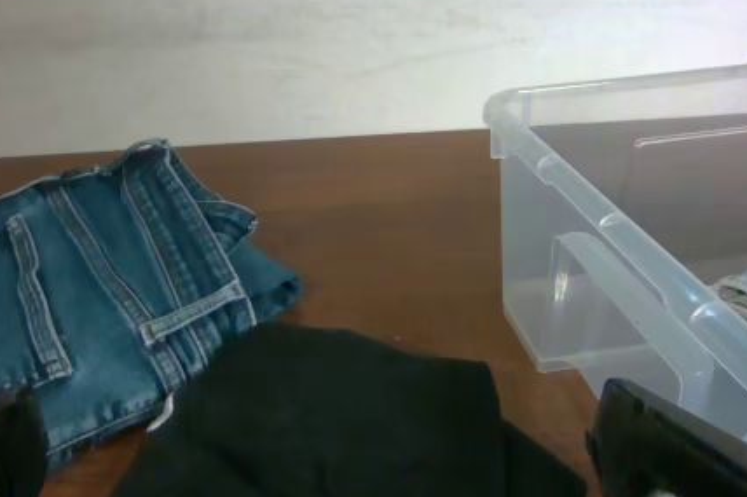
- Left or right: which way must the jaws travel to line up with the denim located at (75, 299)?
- Left
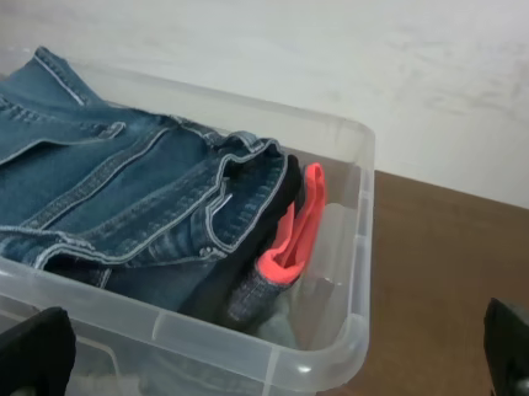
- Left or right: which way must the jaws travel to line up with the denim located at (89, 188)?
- Left
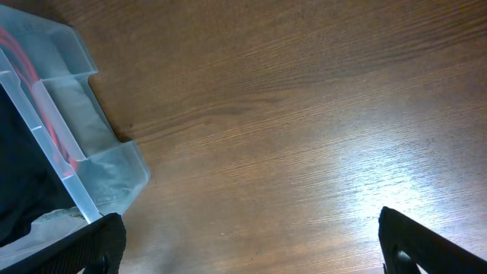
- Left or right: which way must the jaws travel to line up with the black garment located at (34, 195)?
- Left
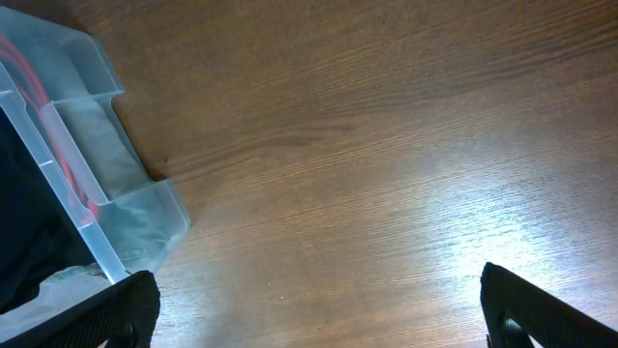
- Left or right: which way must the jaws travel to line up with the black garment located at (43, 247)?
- Left
